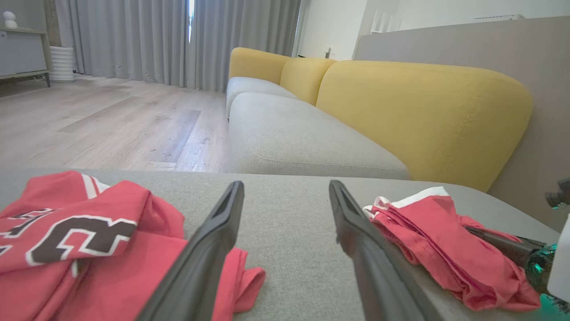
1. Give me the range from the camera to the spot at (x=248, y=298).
By my estimate, the spot at (x=248, y=298) is 17.0 cm from the camera.
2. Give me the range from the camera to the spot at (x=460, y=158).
By my estimate, the spot at (x=460, y=158) is 66.1 cm from the camera.
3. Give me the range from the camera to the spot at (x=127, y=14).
By my estimate, the spot at (x=127, y=14) is 263.9 cm from the camera.
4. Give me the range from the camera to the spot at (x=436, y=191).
By my estimate, the spot at (x=436, y=191) is 31.7 cm from the camera.
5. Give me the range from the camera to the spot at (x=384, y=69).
By my estimate, the spot at (x=384, y=69) is 97.9 cm from the camera.
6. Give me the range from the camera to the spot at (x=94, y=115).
By my estimate, the spot at (x=94, y=115) is 152.1 cm from the camera.
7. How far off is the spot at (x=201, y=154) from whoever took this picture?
From where the picture was taken, the spot at (x=201, y=154) is about 127.1 cm away.
